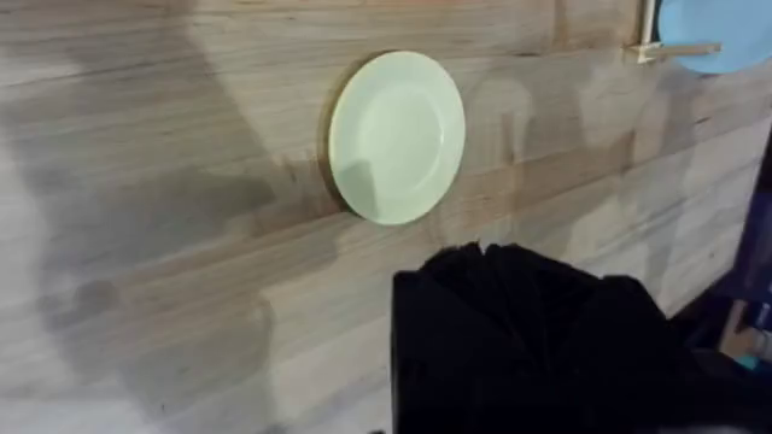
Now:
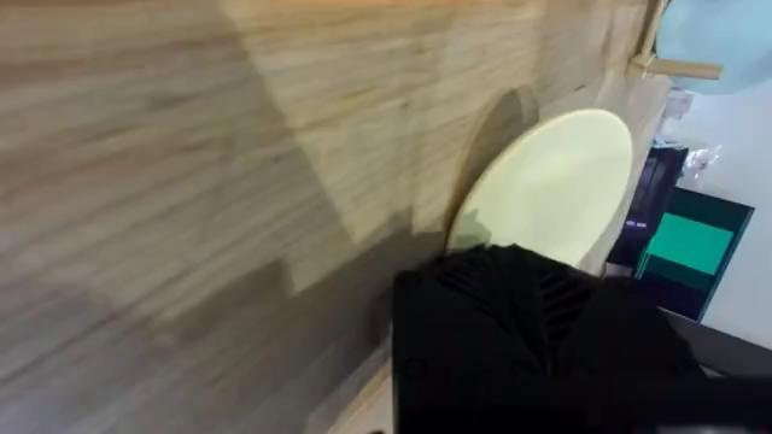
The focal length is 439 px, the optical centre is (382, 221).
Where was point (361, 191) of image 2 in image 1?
[260, 62]
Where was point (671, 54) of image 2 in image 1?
[676, 40]
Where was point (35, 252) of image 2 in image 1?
[83, 29]
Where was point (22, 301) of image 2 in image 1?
[77, 47]
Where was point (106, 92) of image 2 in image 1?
out of view
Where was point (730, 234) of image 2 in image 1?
out of view
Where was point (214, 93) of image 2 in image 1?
out of view
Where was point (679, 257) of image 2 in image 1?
out of view
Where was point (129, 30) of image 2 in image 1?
out of view
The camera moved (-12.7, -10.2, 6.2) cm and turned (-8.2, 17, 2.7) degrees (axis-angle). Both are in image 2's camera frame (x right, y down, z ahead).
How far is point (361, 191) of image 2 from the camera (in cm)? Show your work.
Same point in image 1: (260, 62)
Lens distortion: small
With the camera's turn undone = (260, 62) rotated by (8.2, -17, -2.7) degrees = (75, -34)
Parallax in x = 75 − 361 = -286 px
Pixels from centre = 75 − 382 = -307 px
Depth = (focal length × move right − pixels from centre × move ahead) / parallax = (439 × (-12.7) − (-307) × 6.2) / (-286) = (-5575.3 − (-1903.4)) / (-286) = -3671.9 / (-286) = 12.8 cm
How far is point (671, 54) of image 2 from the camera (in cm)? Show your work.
Same point in image 1: (676, 40)
Lens distortion: small
With the camera's turn undone = (676, 40) rotated by (8.2, -17, -2.7) degrees = (518, -18)
Parallax in x = 518 − 671 = -153 px
Pixels from centre = 518 − 382 = 136 px
Depth = (focal length × move right − pixels from centre × move ahead) / parallax = (439 × (-12.7) − 136 × 6.2) / (-153) = (-5575.3 − 843.2) / (-153) = -6418.5 / (-153) = 42.0 cm
